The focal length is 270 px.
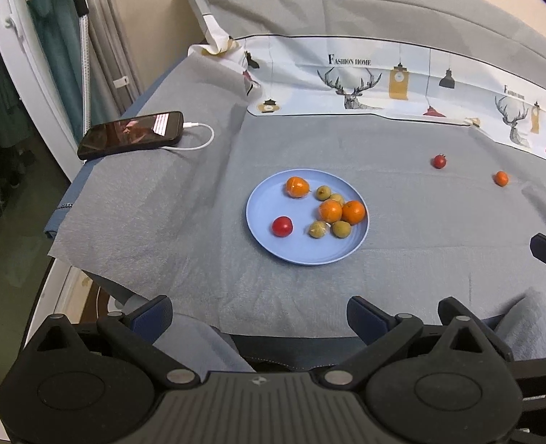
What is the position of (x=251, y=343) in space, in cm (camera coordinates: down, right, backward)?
(16.4, -2.9, -33.7)

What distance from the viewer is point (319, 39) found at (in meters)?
0.59

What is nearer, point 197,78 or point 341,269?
point 341,269

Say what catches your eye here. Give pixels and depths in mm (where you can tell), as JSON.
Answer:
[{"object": "loose red tomato", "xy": [440, 160], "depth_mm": 499}, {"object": "blue plate", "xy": [265, 241], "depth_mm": 399}, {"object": "small orange", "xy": [500, 178]}, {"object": "printed cloth", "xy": [395, 86], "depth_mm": 652}, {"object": "phone", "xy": [131, 134], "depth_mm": 323}]

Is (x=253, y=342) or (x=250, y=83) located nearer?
(x=253, y=342)

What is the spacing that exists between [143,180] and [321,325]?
0.29m

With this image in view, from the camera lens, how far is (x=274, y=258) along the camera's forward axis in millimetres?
387

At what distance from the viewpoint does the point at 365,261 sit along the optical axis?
385 millimetres

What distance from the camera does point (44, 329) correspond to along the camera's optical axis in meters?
0.06

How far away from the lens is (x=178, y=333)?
0.26m

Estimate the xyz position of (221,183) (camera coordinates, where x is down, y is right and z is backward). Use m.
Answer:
(-0.067, -0.089, -0.462)

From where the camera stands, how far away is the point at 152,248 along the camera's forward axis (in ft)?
0.89

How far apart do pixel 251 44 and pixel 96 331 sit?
2.379 feet

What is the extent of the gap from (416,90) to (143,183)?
762 millimetres

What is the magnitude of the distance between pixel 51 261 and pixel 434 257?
1.20 m

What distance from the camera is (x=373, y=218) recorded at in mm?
434

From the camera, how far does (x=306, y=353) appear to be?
13.62 inches

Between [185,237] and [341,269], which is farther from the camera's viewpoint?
[341,269]
